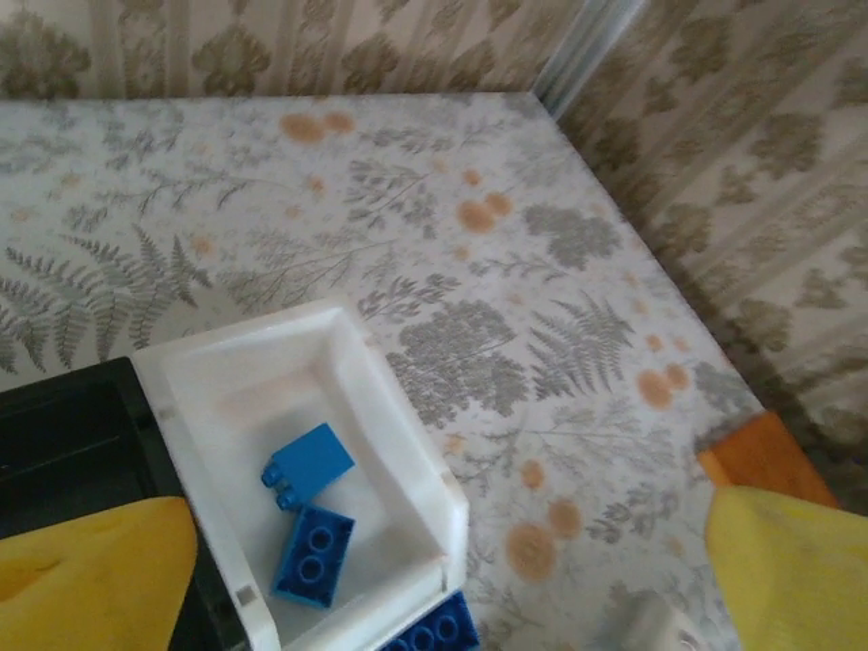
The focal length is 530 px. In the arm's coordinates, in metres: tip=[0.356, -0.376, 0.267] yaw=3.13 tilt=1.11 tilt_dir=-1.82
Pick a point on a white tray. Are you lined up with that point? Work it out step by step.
White tray: pixel (408, 431)
Where the gripper would land if lowered vertically: (281, 617)
Error right in the image ≈ 0.054 m
Error up in the image ≈ 0.092 m
Image right, in the arm's axes = (cos(yaw), sin(yaw)) = (cos(3.13), sin(3.13)) = (-1.000, 0.012)
Image up, in the arm's axes = (-sin(yaw), cos(yaw)) = (-0.012, -1.000)
Move = error right × image right + error up × image up = 0.054 × (-1.000, 0.012) + 0.092 × (-0.012, -1.000) = (-0.055, -0.091) m
Target = tip + move = (0.356, -0.376) + (-0.055, -0.091) = (0.301, -0.467) m
Distance to move = √((-0.055)² + (-0.091)²) = 0.106 m
Lined up (within 0.02 m)? 0.106 ≥ 0.02, so no
